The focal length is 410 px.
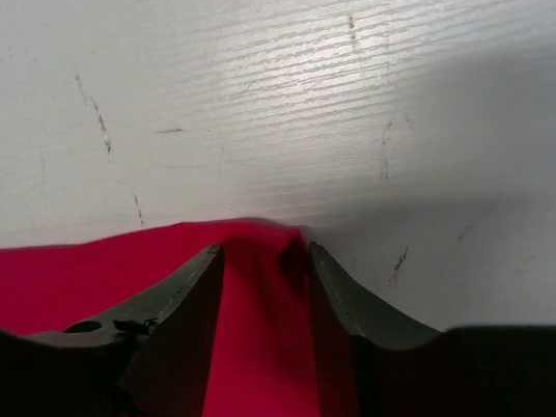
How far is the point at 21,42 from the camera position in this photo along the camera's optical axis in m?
0.167

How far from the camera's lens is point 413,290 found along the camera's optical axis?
0.465 ft

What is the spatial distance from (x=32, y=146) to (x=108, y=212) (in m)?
0.046

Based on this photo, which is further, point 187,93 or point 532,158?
point 187,93

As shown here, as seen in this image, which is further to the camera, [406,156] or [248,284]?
[248,284]

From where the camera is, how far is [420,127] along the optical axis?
0.415 ft

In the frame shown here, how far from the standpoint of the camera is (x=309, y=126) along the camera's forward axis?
0.138 meters

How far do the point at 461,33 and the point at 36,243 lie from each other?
0.654ft

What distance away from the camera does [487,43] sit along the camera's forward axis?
0.115 metres

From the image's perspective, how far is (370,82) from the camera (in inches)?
5.03

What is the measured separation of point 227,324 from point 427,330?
0.107 metres

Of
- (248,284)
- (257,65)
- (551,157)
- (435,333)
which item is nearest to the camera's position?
(435,333)

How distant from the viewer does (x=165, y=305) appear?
0.088 metres

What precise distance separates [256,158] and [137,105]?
0.052 metres

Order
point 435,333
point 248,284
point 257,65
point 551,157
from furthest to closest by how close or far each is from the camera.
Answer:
1. point 248,284
2. point 257,65
3. point 551,157
4. point 435,333

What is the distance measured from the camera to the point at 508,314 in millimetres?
133

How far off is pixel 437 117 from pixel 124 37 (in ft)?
0.377

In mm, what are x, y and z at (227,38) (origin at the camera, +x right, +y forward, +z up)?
(-17, 139, 58)

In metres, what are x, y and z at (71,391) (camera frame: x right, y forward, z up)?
(-0.025, 0.049, -0.022)

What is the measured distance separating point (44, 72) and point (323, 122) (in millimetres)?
119

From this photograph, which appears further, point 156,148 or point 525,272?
point 156,148

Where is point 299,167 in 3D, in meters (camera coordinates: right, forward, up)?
(0.007, 0.143, 0.014)

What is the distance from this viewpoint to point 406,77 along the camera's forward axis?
0.407 ft
